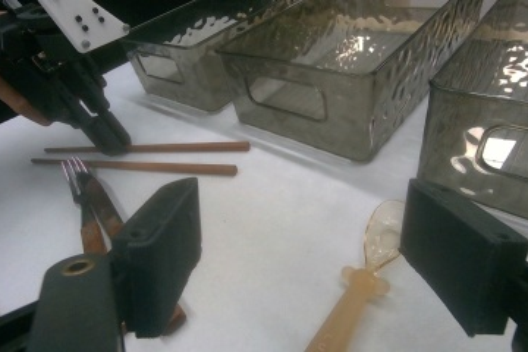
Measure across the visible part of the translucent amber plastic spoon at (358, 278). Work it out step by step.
Actual size: about 2.7 cm
Edge pixels: (342, 271), (386, 291)
Size in the image = sqrt((386 - 342)^2 + (291 - 271)^2) = 48 px
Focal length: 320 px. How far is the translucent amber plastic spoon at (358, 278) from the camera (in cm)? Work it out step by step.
Distance from the camera = focal length * actual size / size in the image = 320 * 2.7 / 48 = 18.0 cm
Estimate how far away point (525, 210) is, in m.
0.185
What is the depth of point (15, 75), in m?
0.251
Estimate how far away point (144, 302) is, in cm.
6.5
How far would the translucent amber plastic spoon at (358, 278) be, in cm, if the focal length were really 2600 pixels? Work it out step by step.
Distance from the camera = focal length * actual size / size in the image = 2600 * 2.7 / 48 = 146.3 cm
